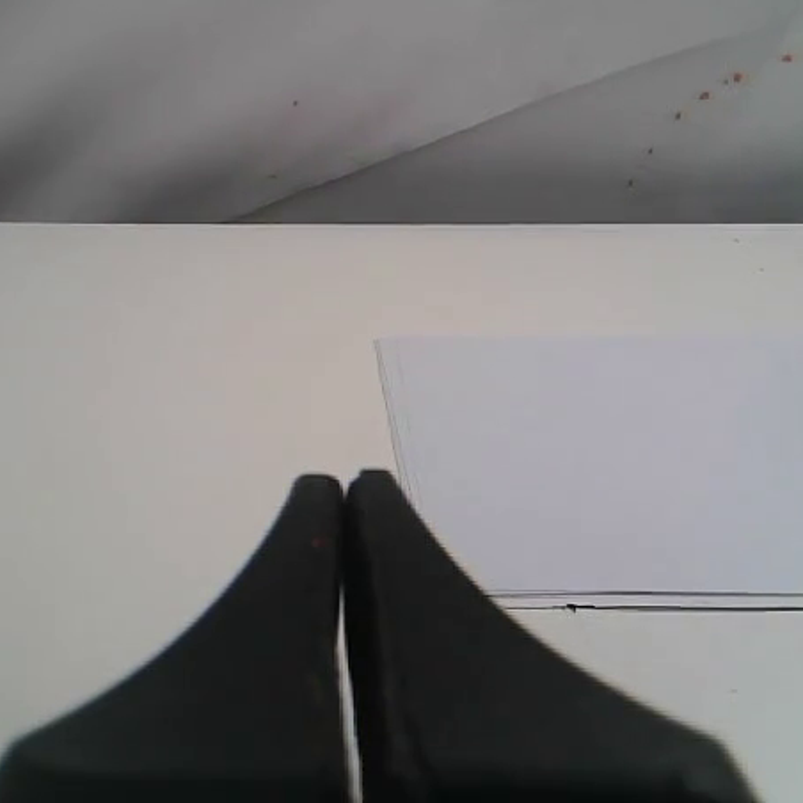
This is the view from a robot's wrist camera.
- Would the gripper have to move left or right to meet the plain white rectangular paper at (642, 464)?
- Right.
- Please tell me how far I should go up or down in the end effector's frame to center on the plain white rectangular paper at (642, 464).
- Down: 0.149 m.
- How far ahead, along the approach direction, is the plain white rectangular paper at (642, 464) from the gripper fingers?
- 0.301 m.
